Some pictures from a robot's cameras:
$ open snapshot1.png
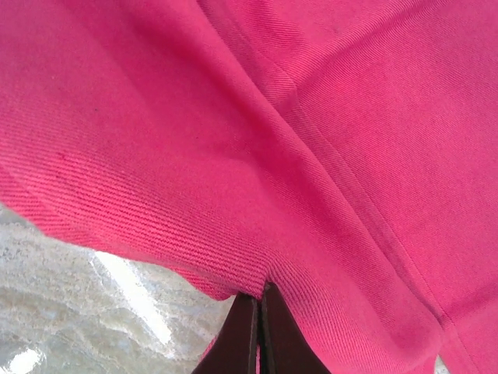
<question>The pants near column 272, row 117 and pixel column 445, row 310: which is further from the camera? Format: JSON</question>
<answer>{"value": "pixel column 445, row 310"}</answer>
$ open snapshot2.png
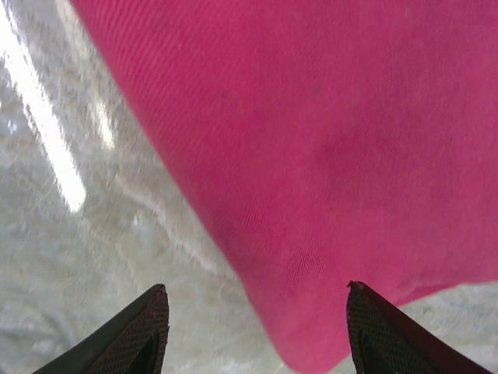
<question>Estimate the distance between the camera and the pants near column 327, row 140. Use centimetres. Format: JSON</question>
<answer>{"value_cm": 13.2}</answer>
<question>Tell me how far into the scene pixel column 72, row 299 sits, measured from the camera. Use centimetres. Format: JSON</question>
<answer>{"value_cm": 14.2}</answer>
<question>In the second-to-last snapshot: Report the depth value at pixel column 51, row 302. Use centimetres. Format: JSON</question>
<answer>{"value_cm": 23.5}</answer>
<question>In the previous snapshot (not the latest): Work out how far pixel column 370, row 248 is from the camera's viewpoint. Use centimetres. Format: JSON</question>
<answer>{"value_cm": 23.5}</answer>
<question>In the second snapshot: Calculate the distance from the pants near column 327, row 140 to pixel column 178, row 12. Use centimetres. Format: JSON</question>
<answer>{"value_cm": 7.5}</answer>
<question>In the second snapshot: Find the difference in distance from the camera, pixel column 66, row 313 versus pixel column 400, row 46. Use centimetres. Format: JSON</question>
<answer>{"value_cm": 2.6}</answer>
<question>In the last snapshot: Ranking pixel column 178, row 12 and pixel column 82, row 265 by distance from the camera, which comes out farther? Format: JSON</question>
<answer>{"value": "pixel column 82, row 265"}</answer>
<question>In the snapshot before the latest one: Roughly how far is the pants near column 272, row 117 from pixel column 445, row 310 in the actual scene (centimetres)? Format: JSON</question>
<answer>{"value_cm": 21.2}</answer>
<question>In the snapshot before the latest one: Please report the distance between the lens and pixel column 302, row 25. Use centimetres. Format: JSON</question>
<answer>{"value_cm": 22.0}</answer>
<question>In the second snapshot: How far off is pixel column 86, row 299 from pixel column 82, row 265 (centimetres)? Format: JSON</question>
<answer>{"value_cm": 2.1}</answer>
